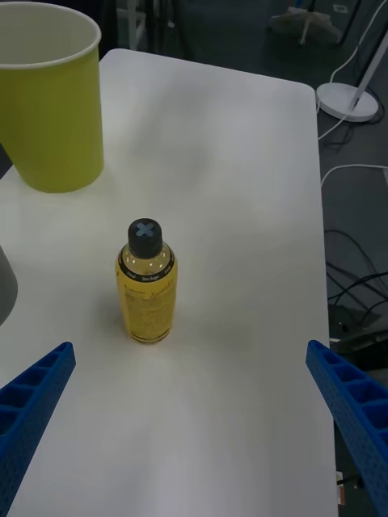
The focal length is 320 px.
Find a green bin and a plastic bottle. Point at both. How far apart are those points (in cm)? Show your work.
Green bin: at (53, 122), depth ≈ 45.6 cm
Plastic bottle: at (147, 287), depth ≈ 30.2 cm
Offset across the image ≈ 27.5 cm
Depth offset = 45.6 − 30.2 = 15.4 cm
Total distance = √(offset across the image² + depth offset²) = √(27.5² + 15.4²) = 31.5 cm
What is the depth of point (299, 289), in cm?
50.5
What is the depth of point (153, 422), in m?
0.377
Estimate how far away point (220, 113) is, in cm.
77.5
